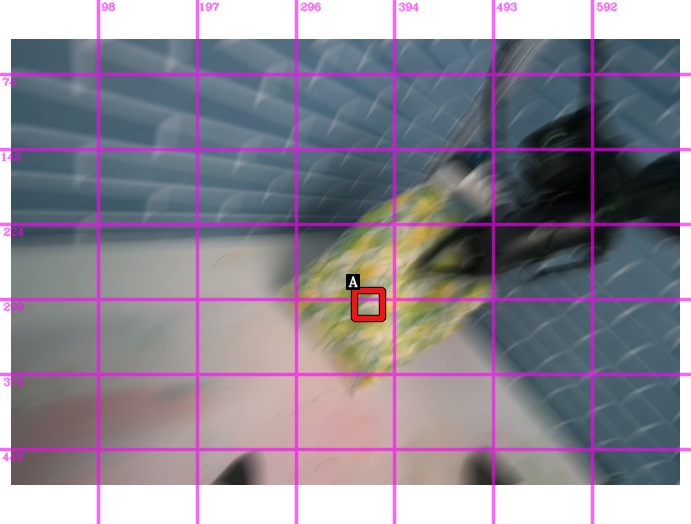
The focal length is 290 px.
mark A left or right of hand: right
